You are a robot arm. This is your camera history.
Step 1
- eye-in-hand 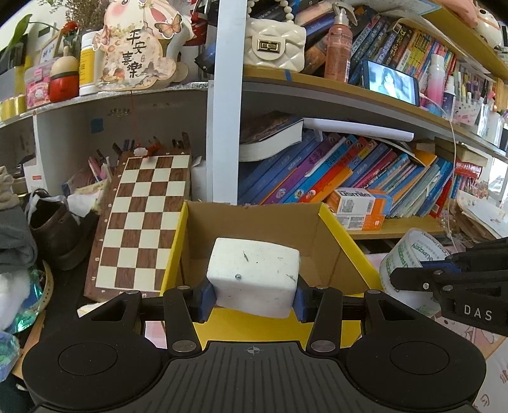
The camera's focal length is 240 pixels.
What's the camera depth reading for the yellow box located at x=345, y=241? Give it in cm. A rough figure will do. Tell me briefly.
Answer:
32 centimetres from the camera.
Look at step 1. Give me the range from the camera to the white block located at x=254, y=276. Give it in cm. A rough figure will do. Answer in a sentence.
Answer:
That's 12 centimetres.
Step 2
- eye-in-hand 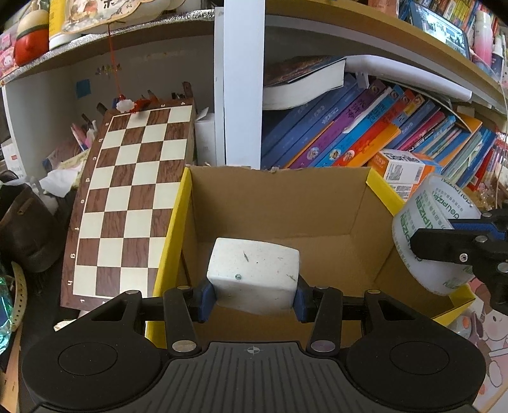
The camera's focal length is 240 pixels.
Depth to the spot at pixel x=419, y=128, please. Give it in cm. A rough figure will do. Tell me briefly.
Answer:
34 centimetres, roughly.
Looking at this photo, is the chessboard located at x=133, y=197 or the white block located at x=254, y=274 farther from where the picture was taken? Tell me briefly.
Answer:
The chessboard, by depth.
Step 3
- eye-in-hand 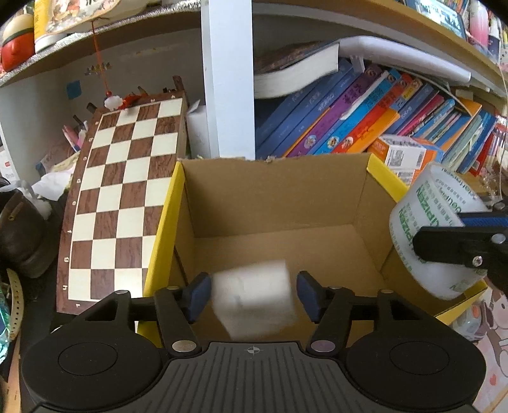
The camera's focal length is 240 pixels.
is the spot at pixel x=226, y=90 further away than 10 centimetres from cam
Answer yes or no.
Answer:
yes
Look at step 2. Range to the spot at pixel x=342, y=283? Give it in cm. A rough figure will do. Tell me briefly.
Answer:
Estimated at 29 centimetres.
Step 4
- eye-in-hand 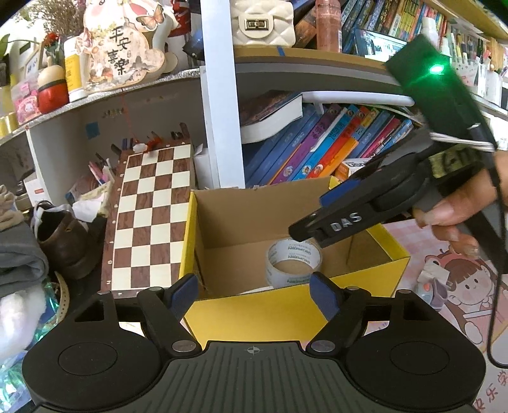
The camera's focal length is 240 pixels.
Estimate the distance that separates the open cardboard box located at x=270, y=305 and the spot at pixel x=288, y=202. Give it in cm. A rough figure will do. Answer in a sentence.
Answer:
My estimate is 22 centimetres.
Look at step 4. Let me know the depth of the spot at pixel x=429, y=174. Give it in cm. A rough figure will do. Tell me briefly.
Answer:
About 10 centimetres.
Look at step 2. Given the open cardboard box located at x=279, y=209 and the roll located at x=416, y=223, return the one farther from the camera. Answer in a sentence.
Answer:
I think the open cardboard box.
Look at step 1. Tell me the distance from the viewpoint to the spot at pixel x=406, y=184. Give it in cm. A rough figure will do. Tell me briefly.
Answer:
50 centimetres.
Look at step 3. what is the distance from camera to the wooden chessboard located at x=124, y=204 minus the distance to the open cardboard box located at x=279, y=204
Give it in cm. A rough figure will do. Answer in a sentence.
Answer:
That's about -8 centimetres.
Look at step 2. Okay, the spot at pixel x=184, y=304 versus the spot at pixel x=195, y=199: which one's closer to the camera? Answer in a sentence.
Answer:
Pretty sure it's the spot at pixel x=184, y=304.
